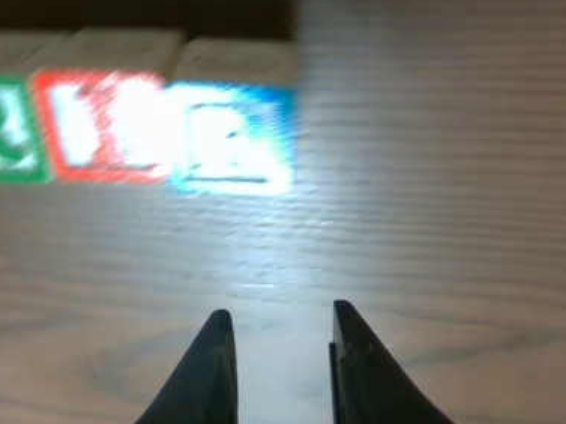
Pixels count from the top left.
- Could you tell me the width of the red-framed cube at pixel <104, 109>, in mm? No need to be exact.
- 32 millimeters
